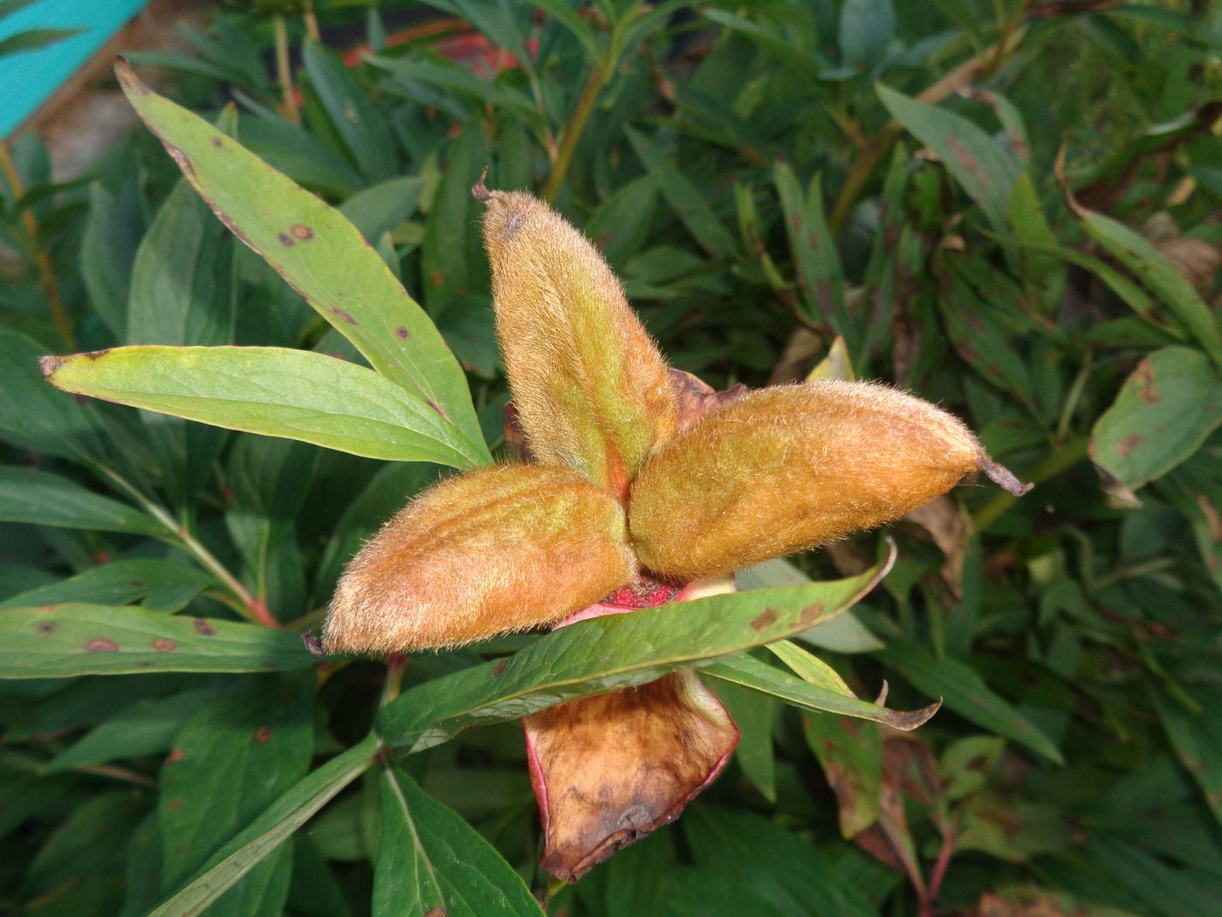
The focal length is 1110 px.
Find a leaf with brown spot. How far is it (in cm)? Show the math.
Position in the image: (271, 399)
Edge pixels: (48, 366), (480, 439)
Size in pixels = √((480 − 48)² + (439 − 366)²) = 438 px
Physical size ≈ 4.8 cm
Depth = focal length × physical size ÷ size in pixels = 1110 × 4.8 ÷ 438 = 12.2 cm
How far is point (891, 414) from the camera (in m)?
0.112
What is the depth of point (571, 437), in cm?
13.2
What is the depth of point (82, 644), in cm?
14.4
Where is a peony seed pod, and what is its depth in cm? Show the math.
Position in the image: (793, 474)
Edge pixels: (632, 519), (969, 430)
Size in pixels = √((969 − 632)² + (519 − 430)²) = 349 px
Physical size ≈ 3.6 cm
Depth = focal length × physical size ÷ size in pixels = 1110 × 3.6 ÷ 349 = 11.4 cm
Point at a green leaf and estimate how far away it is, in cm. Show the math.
Position in the image: (614, 657)
Edge pixels: (379, 727), (882, 576)
Size in pixels = √((882 − 379)² + (727 − 576)²) = 525 px
Physical size ≈ 4.9 cm
Depth = focal length × physical size ÷ size in pixels = 1110 × 4.9 ÷ 525 = 10.4 cm
